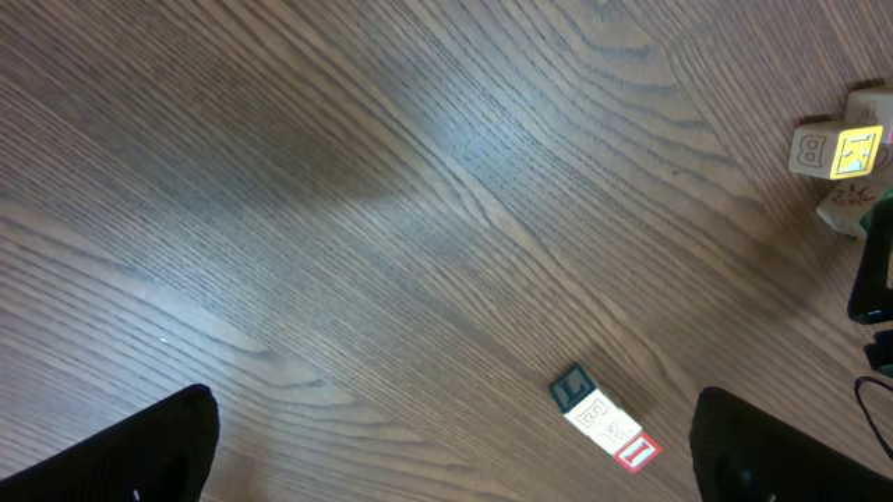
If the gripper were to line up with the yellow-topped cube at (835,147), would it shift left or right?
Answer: Right
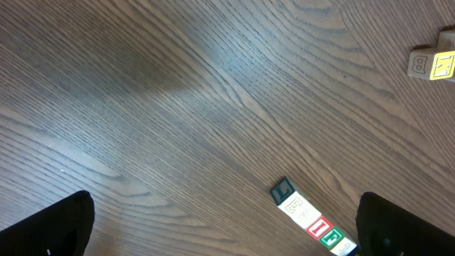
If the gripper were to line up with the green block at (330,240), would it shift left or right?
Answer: Right
